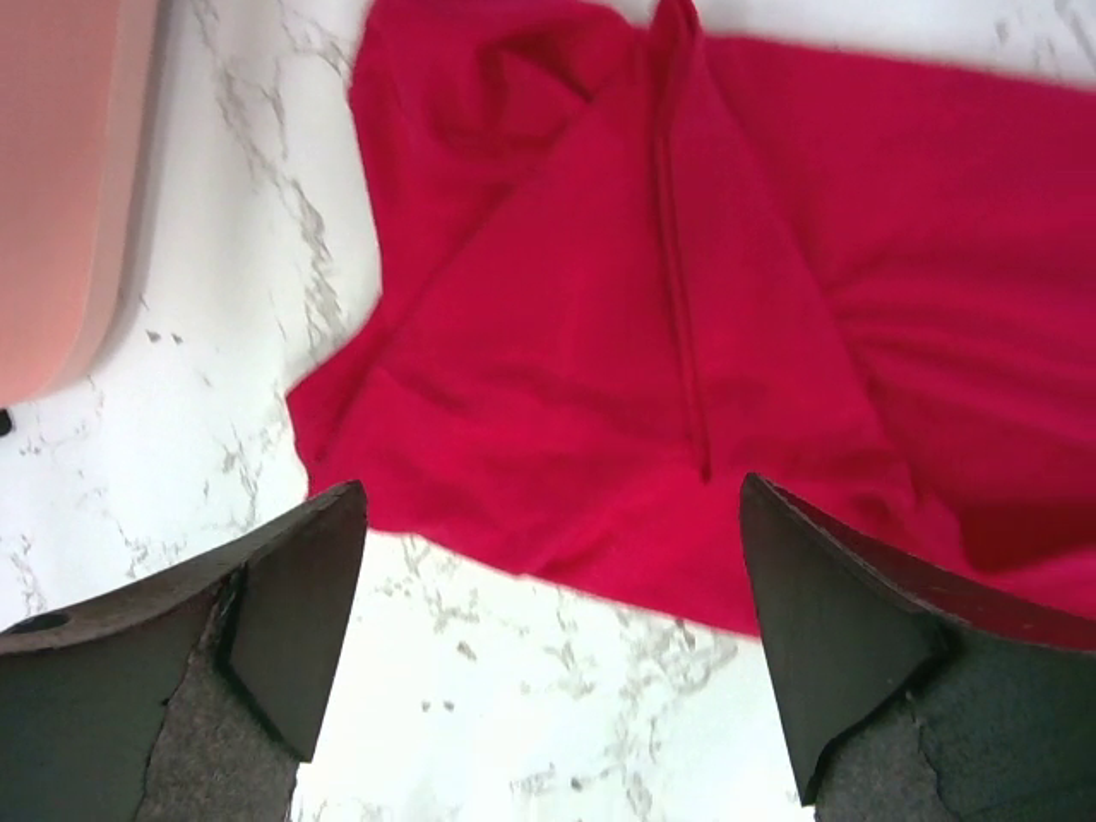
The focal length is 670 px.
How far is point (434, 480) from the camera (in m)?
0.278
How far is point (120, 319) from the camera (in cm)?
31.2
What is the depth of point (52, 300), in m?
0.284
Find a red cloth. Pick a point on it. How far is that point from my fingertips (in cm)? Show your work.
Where the fingertips would meet: pixel (550, 497), depth ≈ 14.9 cm
Red cloth: pixel (687, 257), depth ≈ 23.2 cm
Ahead = object depth − fingertip depth = 23.2 − 14.9 = 8.3 cm
Right of the fingertips ≈ 4.6 cm
Down from the fingertips ≈ -7.2 cm
Straight-line distance = √(ahead² + right² + down²) = √(8.3² + 4.6² + (-7.2)²) = 11.9 cm
